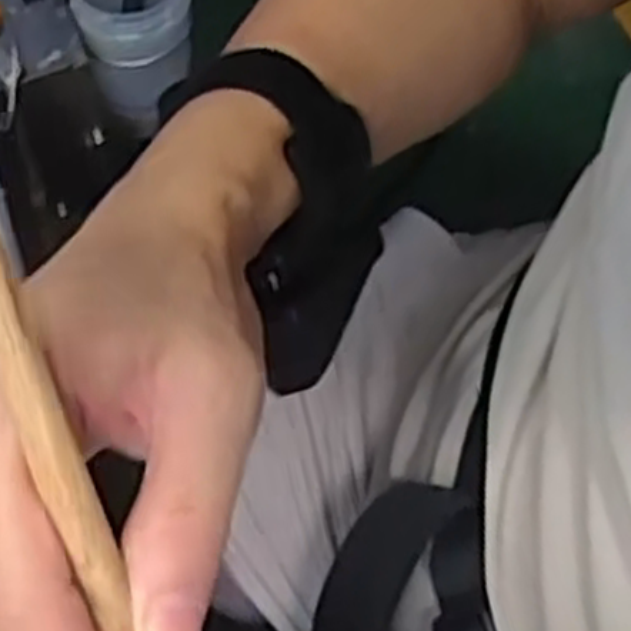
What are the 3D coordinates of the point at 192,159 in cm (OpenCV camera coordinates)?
(-3.5, -4.4, 31.1)

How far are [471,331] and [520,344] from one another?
0.093m

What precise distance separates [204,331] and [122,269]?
0.027 m

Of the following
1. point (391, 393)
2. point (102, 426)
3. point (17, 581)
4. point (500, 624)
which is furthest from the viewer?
point (391, 393)

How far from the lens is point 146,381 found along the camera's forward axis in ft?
0.842

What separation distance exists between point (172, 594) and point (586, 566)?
159 millimetres

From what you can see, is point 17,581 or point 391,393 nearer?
point 17,581

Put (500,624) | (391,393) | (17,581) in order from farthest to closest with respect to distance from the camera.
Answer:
(391,393), (500,624), (17,581)

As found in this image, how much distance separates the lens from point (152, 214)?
0.296 metres

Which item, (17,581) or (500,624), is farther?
(500,624)

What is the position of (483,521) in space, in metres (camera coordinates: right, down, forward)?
(0.054, 0.066, 0.394)

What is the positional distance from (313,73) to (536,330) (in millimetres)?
121

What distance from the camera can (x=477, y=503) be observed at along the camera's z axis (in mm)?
399

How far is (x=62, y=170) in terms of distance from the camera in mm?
738

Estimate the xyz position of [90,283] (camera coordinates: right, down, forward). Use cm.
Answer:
(-5.3, -0.7, 26.3)

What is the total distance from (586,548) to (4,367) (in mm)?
205

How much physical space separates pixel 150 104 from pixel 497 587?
1.426ft

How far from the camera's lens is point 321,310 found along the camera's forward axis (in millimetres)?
369

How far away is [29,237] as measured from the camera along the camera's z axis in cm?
78.5

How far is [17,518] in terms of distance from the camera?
23.0 cm

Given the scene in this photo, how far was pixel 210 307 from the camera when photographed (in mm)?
268

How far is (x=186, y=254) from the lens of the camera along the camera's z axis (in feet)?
0.924
